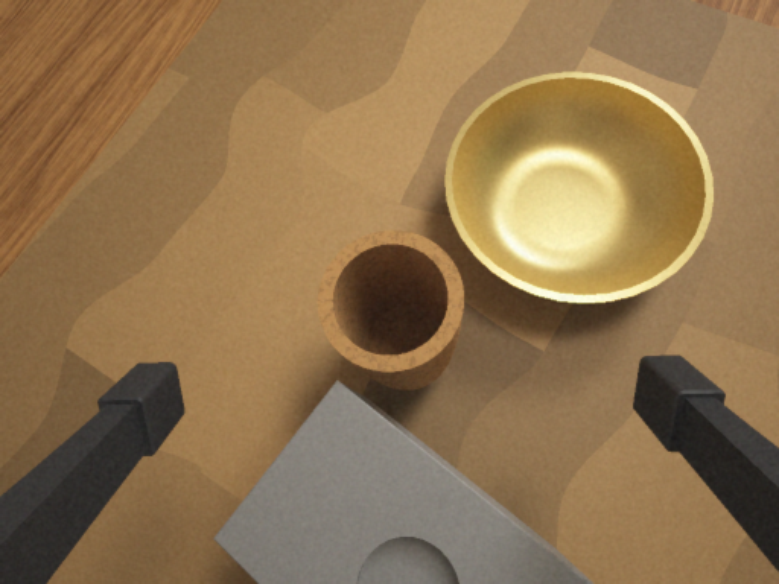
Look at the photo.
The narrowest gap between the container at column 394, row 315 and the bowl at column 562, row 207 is 21mm.
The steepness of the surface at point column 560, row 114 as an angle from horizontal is 49°.
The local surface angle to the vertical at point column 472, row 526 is 90°.
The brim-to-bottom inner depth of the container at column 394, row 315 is 67mm.
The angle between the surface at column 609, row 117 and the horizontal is 52°.
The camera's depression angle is 72°.
